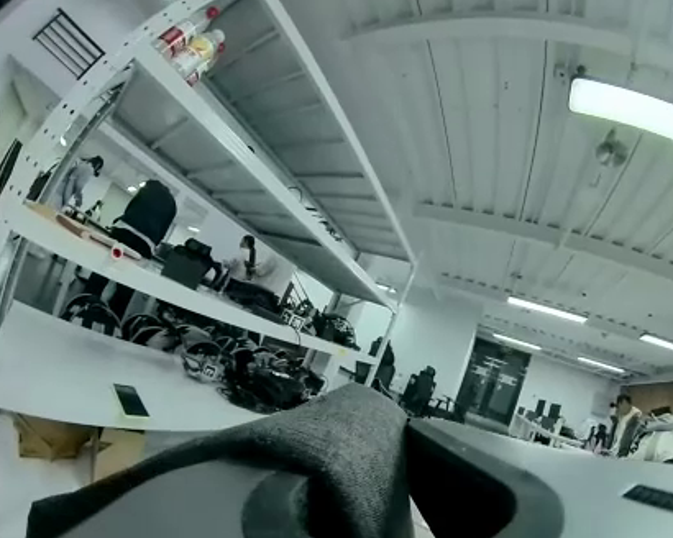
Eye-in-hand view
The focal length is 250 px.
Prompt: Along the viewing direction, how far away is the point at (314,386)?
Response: Its depth is about 1598 millimetres.

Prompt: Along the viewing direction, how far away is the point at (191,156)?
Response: Its depth is about 846 millimetres.

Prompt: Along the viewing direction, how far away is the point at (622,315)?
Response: Its depth is about 2231 millimetres.

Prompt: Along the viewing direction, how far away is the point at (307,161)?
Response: Its depth is about 1324 millimetres.

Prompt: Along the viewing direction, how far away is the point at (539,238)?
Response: Its depth is about 2037 millimetres.

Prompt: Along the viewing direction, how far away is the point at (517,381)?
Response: Its depth is about 4073 millimetres.

